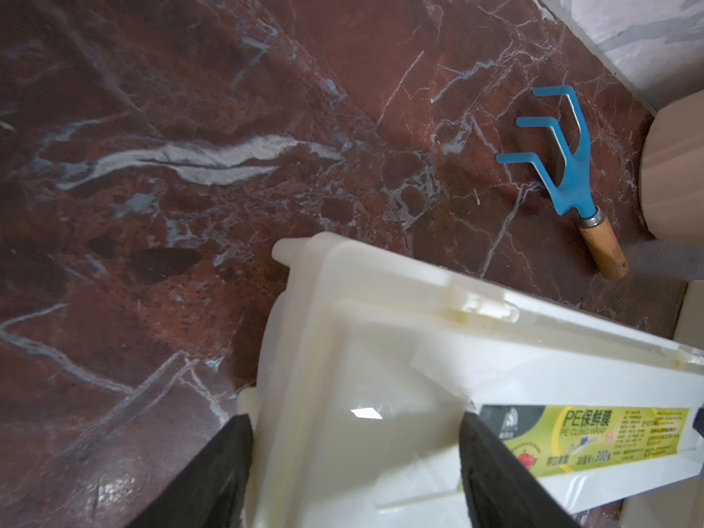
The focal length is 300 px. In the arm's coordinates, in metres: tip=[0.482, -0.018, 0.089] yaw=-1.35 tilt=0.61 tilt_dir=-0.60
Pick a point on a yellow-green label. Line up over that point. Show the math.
Yellow-green label: at (562, 438)
Going straight down, the gripper lands at: (353, 429)
Error right in the image: about 0.095 m
Error up in the image: about -0.024 m
Image right, in the arm's axes = (cos(yaw), sin(yaw)) = (cos(-1.35), sin(-1.35)) = (0.219, -0.976)
Image up, in the arm's axes = (-sin(yaw), cos(yaw)) = (0.976, 0.219)
Move = error right * image right + error up * image up = 0.095 * (0.219, -0.976) + (-0.024) * (0.976, 0.219) = (-0.003, -0.098) m
Target = tip + move = (0.482, -0.018) + (-0.003, -0.098) = (0.479, -0.116) m
Distance to move = sqrt((-0.003)^2 + (-0.098)^2) = 0.098 m
Lined up to begin with (within 0.02 m)? 0.098 >= 0.02, so no
